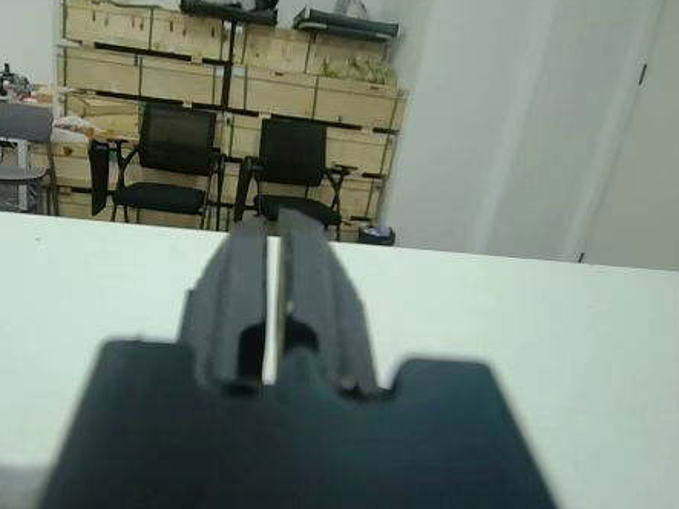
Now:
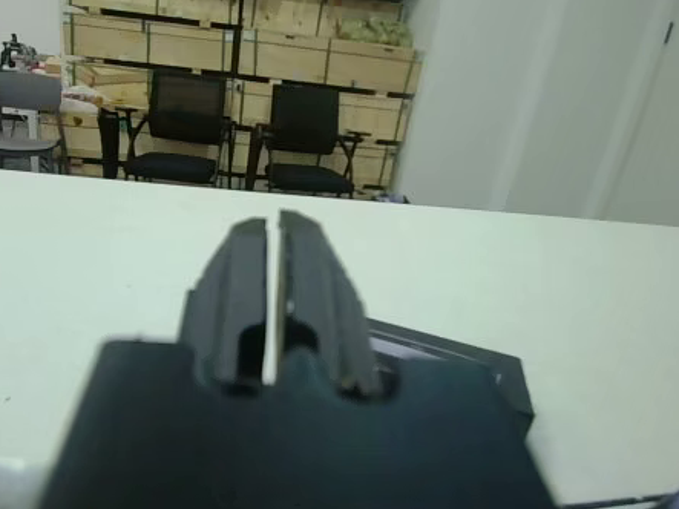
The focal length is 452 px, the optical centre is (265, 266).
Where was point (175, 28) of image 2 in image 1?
[167, 63]
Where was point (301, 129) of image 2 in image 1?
[289, 162]
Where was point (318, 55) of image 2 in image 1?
[306, 92]
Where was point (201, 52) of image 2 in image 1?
[192, 86]
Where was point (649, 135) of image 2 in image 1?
[624, 173]
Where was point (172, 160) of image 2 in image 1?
[161, 190]
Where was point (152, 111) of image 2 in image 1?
[143, 142]
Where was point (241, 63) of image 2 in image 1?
[231, 98]
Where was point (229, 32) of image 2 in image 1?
[219, 68]
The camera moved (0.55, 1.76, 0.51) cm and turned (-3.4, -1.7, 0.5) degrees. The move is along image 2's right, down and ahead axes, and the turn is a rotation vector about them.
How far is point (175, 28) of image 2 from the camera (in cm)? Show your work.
In image 1: (167, 63)
Lens distortion: small
Corrected for the turn = (167, 63) rotated by (3.4, 1.7, -0.5) degrees = (176, 32)
Parallax in y = 32 - 28 = 4 px, too small to triangulate
Depth ≈ 279.0 cm
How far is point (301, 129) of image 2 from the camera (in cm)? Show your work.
In image 1: (289, 162)
Lens distortion: small
Corrected for the turn = (289, 162) rotated by (3.4, 1.7, -0.5) degrees = (302, 133)
Parallax in y = 133 - 129 = 4 px, too small to triangulate
Depth ≈ 248.2 cm
